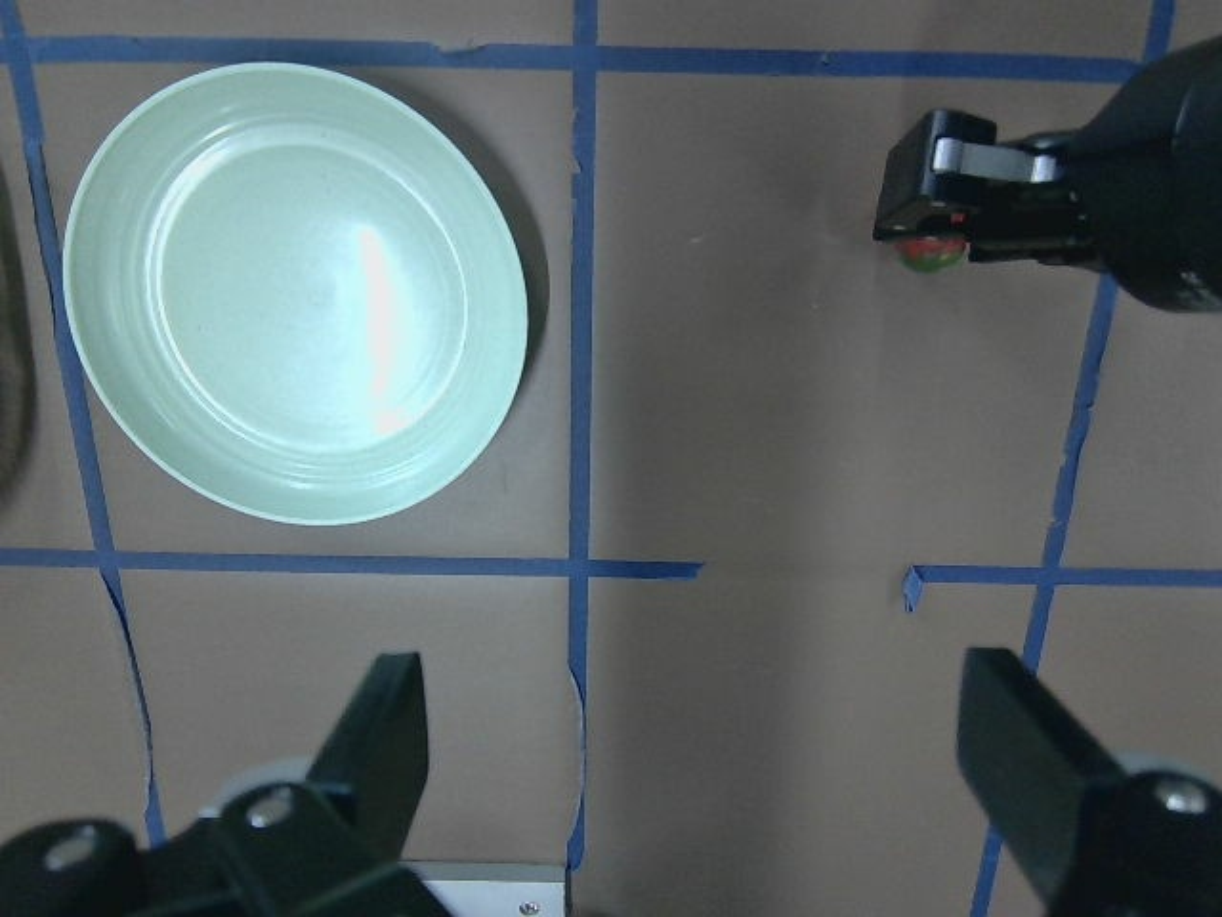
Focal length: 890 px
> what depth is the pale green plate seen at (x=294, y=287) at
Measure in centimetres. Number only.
40.0
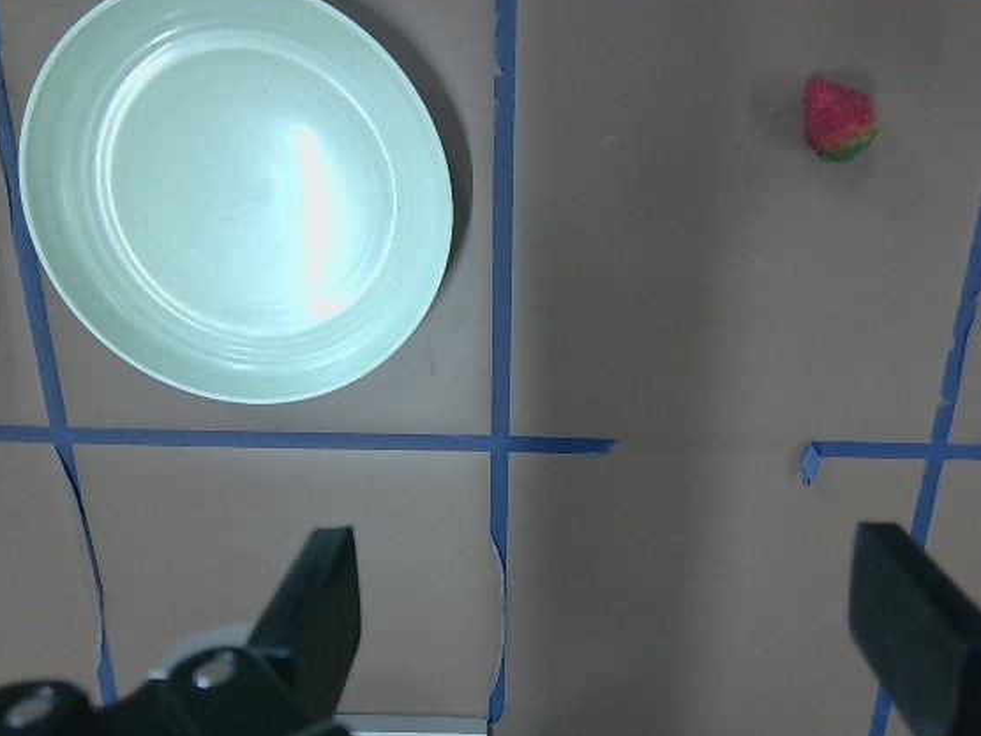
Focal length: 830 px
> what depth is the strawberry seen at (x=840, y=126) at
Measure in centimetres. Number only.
36.7
